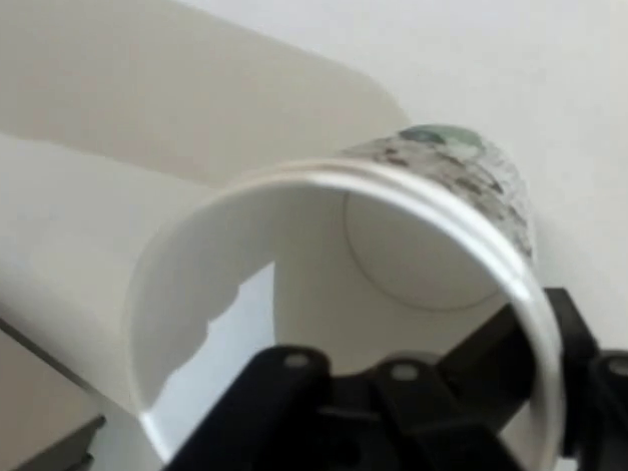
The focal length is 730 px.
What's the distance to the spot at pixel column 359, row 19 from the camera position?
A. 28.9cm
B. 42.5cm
A
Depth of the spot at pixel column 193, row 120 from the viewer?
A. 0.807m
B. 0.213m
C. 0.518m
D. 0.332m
D
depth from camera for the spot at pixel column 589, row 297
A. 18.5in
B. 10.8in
B
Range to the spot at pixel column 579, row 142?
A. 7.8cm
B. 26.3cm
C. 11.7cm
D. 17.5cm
B
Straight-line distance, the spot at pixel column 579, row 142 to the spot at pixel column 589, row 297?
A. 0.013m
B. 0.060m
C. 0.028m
B
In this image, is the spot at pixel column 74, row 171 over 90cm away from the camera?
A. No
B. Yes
A
